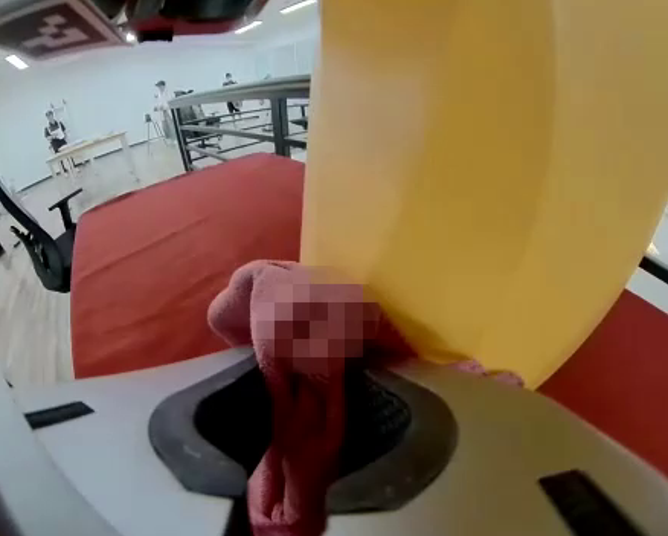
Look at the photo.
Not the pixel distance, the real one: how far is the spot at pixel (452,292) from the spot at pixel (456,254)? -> Approximately 13 millimeters.
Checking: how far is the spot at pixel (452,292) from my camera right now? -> Its depth is about 71 millimeters.
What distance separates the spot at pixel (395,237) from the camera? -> 72 millimeters, roughly.
